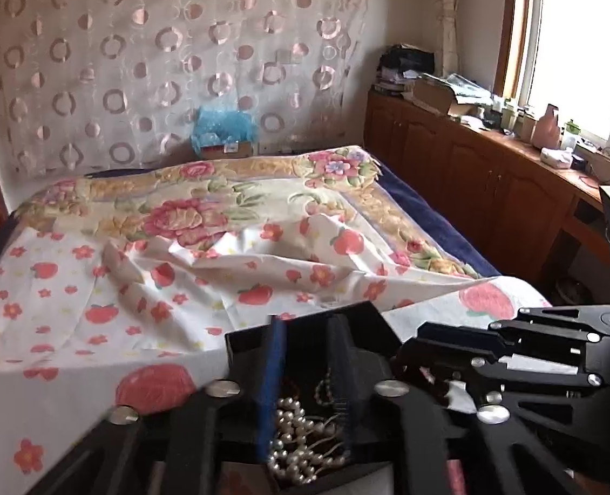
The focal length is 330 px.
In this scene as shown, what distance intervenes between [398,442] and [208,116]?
6.620 ft

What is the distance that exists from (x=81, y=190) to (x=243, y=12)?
1.309 metres

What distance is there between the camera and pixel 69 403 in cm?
21.7

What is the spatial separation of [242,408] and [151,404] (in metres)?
0.219

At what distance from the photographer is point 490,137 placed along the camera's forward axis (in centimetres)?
129.3

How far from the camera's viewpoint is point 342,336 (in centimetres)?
10.3

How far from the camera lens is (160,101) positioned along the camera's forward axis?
1633 mm

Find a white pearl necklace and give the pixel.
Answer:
(299, 448)

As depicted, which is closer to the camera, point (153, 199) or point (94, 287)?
point (94, 287)

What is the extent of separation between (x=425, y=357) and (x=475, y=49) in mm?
2143

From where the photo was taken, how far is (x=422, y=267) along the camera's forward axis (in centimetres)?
87.1

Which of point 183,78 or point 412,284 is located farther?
point 183,78

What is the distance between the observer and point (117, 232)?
895 millimetres

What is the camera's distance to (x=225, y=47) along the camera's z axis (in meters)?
1.606

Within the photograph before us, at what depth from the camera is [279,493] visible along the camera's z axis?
0.150 m

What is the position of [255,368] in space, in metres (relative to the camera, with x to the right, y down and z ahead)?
(-0.014, 0.035, 0.092)

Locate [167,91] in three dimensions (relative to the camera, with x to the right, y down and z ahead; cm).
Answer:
(-78.5, -88.4, 162.0)

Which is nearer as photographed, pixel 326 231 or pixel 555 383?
pixel 555 383
